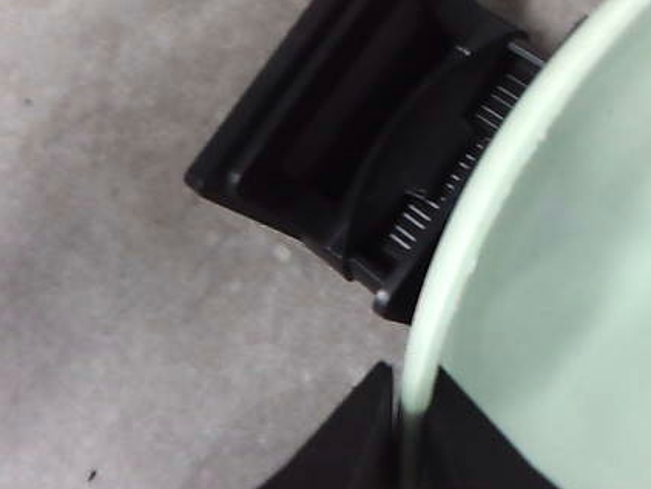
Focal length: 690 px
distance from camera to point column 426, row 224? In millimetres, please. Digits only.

246

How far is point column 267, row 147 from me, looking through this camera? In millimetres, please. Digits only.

209

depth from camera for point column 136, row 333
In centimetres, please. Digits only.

31.1

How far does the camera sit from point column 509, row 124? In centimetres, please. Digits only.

9.6

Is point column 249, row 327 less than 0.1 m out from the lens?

no

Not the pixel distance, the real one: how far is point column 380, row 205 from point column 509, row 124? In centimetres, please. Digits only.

15.1

